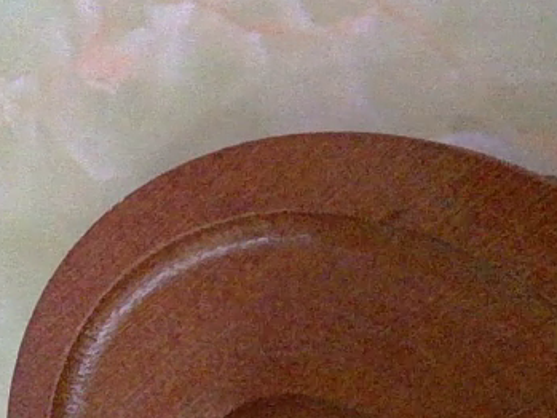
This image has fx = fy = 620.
Prompt: depth from camera for the brown coaster located at (348, 342)
Answer in inches. Reply in plain English.
Response: 3.1 in, roughly.

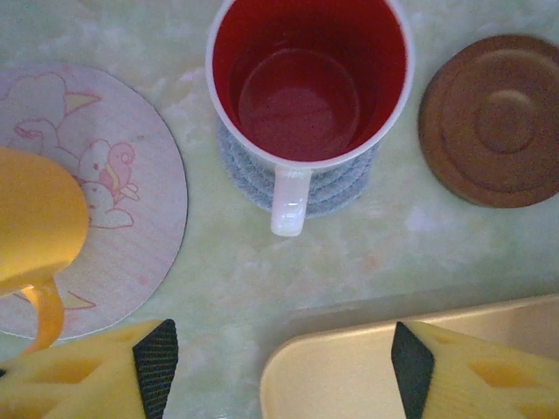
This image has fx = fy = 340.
Prompt: depth from camera for the red-lined white cup located at (307, 96)
Answer in inches. Reply in plain English.
Response: 8.6 in, roughly.

